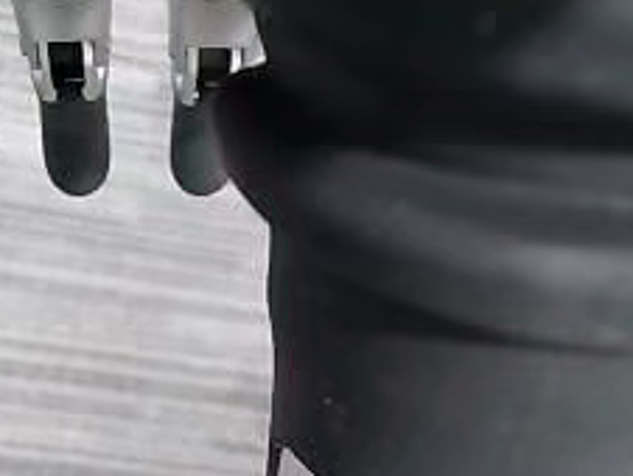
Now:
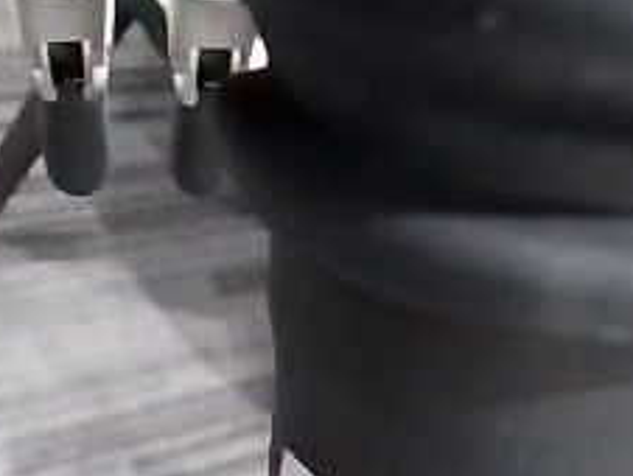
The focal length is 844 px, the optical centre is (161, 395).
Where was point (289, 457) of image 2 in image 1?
on the gripper
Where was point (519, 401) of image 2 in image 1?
on the gripper
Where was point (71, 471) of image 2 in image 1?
out of view
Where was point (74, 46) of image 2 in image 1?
on the gripper
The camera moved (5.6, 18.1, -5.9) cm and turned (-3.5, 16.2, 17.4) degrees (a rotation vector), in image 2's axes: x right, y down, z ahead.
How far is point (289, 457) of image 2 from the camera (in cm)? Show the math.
In image 1: it moves with the camera, so can't triangulate
Depth by eye ≈ 8.3 cm
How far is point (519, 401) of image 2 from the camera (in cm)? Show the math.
In image 1: it moves with the camera, so can't triangulate
Depth by eye ≈ 6.3 cm
